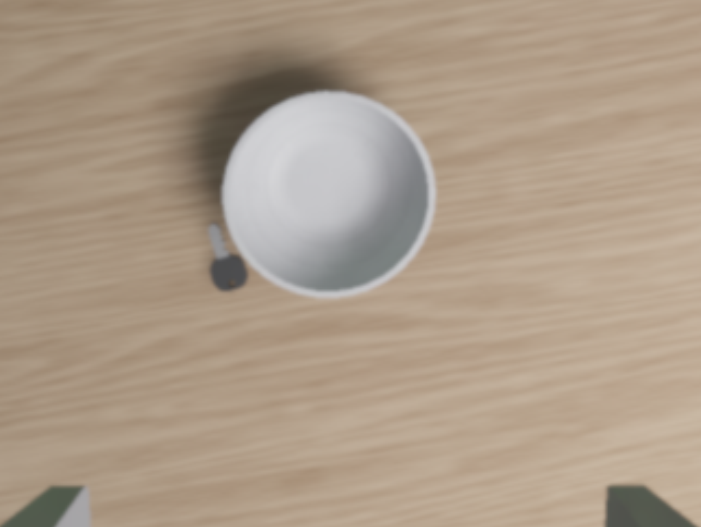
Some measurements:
Where does the spot at pixel (205, 149) sit relative to the end effector, in its frame, along all three axes?
Answer:
Estimate: 7.5 centimetres left, 0.1 centimetres up and 32.6 centimetres forward.
Give me the range from the camera to the bowl located at (329, 194).
Answer:
45.5 centimetres, roughly.
Is the key located at (225, 264) rightward of where the gripper currently is?
Answer:
no
I'm the arm. In my wrist camera, how far is the spot at pixel (151, 127) above or below where I'm pointing?
Answer:
Moving 1.3 centimetres up aligns it.
